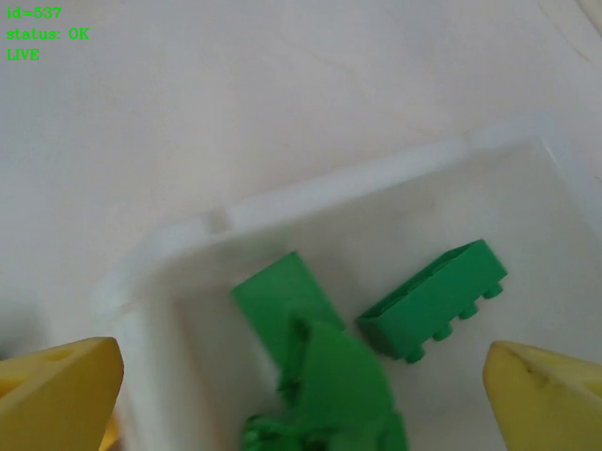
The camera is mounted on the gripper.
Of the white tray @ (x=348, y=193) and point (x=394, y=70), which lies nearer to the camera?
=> white tray @ (x=348, y=193)
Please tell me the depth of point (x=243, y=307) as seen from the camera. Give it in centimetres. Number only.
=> 14.3
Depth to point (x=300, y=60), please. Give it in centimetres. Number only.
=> 21.3
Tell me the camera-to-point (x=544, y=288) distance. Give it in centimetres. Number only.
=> 14.2
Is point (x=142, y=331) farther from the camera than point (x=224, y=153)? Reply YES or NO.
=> NO.
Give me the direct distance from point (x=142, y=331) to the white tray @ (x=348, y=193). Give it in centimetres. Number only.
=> 8.5
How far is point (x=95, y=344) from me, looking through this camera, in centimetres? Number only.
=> 8.5
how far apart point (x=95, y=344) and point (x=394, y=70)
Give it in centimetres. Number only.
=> 20.9
